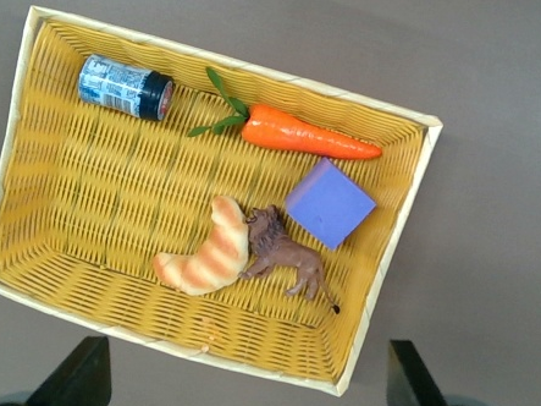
Input: How far from the tips of my gripper is the purple block?
Output: About 28.9 centimetres.
Input: Which side would I find the yellow basket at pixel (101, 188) on relative to my fingers, left or right?
Output: Left.
Input: find the forward offset of the yellow basket from the fingertips along the tool axis
Output: About 35.2 centimetres.
